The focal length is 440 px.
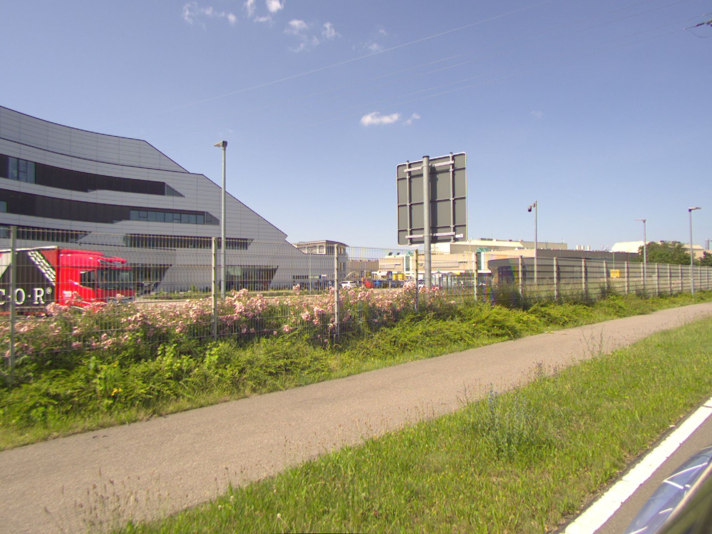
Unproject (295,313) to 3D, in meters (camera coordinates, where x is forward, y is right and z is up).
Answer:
(7.66, -1.07, -0.79)

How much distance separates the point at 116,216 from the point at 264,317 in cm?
6574

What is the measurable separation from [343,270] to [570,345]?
16.4 ft

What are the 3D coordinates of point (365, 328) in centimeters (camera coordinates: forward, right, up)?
(855, 17, -114)

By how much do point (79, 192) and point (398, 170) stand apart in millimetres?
61184

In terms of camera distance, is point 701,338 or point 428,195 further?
point 428,195

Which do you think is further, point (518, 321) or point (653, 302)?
point (653, 302)

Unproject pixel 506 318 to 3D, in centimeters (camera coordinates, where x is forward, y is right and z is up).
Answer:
(1076, 353, -118)

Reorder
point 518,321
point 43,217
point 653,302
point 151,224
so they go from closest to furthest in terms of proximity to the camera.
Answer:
point 518,321
point 653,302
point 43,217
point 151,224

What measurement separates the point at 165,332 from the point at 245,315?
146 cm

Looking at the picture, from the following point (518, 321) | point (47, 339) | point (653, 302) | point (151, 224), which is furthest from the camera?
point (151, 224)

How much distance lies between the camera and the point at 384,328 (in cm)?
879

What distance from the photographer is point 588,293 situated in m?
17.1

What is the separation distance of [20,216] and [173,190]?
21.2 metres

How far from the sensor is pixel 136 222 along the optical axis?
64477 millimetres

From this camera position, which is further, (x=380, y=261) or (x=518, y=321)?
(x=518, y=321)

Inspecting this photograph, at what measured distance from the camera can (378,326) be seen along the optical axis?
8.95 m

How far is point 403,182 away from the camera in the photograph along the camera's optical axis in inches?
512

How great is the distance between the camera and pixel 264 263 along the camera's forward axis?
720 cm

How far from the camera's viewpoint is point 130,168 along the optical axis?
210 feet

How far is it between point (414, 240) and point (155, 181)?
64.0 meters

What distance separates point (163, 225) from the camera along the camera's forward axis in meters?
66.9

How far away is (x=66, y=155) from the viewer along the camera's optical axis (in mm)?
57506
